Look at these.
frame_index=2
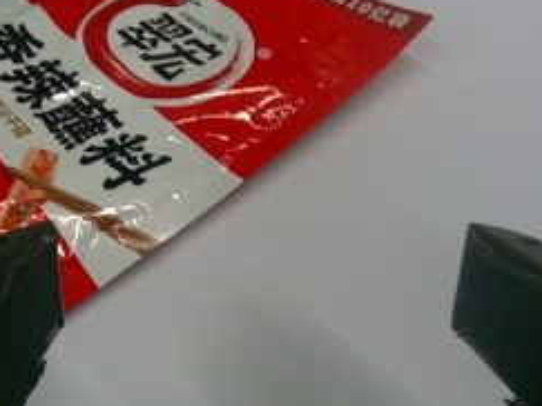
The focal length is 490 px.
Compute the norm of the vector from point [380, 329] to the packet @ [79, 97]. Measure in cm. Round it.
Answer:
Close to 14 centimetres.
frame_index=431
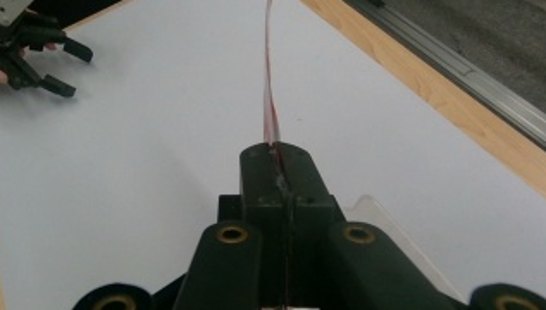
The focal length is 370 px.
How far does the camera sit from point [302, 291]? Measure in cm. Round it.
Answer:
I'd say 8 centimetres.
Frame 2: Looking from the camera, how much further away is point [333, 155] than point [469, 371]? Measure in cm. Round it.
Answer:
It's 4 centimetres farther away.
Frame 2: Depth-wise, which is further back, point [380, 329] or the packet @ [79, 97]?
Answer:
That's the packet @ [79, 97].
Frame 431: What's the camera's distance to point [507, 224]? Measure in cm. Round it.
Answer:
Depth: 38 centimetres.
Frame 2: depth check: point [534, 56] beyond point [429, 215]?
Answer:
Yep
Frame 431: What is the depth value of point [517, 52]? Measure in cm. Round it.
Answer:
About 134 centimetres from the camera.
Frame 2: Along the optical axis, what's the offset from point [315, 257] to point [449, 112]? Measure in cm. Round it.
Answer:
It's 4 centimetres farther away.
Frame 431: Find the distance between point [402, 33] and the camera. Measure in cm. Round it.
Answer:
Around 140 centimetres.
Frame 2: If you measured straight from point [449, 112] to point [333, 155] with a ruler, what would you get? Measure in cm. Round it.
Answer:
The distance is about 5 centimetres.
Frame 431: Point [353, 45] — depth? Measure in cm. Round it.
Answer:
51 centimetres from the camera.
